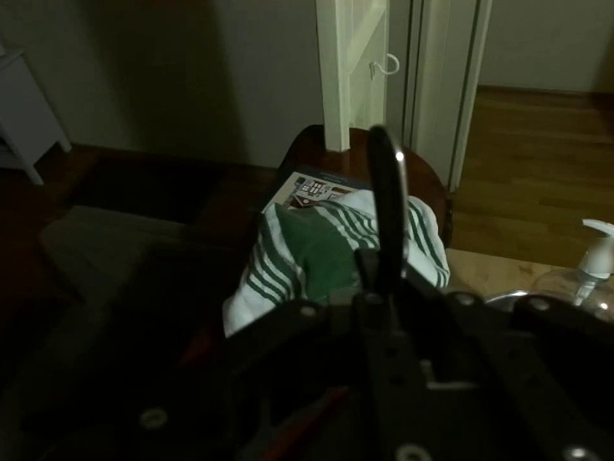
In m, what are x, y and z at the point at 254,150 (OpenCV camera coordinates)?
(-0.260, -0.392, 2.298)

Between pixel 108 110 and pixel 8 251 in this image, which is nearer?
pixel 8 251

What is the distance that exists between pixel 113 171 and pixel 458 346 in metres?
2.586

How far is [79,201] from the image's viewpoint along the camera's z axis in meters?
2.286

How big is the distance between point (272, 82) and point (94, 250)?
3.666 ft

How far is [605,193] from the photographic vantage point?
2.088 m

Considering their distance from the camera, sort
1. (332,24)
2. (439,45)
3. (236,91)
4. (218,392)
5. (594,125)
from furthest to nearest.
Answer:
1. (594,125)
2. (236,91)
3. (439,45)
4. (332,24)
5. (218,392)

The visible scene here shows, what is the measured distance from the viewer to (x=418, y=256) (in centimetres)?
50.2

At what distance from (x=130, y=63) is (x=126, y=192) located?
61.0 cm

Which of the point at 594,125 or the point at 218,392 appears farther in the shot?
the point at 594,125

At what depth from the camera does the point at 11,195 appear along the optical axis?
237.3 cm

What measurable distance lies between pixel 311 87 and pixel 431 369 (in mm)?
1949

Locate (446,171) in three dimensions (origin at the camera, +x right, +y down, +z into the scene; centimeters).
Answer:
(61.1, -26.1, 208.8)

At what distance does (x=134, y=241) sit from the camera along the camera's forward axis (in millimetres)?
1159

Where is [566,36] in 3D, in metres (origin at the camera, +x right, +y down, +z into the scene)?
(1.277, -0.958, 2.363)

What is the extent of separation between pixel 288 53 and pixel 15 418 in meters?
1.524

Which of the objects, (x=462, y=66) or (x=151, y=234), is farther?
(x=462, y=66)

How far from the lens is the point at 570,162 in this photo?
7.378ft

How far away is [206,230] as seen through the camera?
1168mm

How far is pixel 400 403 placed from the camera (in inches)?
3.24

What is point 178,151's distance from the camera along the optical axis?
245.5cm

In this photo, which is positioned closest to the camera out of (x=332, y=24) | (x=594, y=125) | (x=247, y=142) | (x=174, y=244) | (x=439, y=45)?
(x=332, y=24)

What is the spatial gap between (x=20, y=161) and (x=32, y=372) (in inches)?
58.12
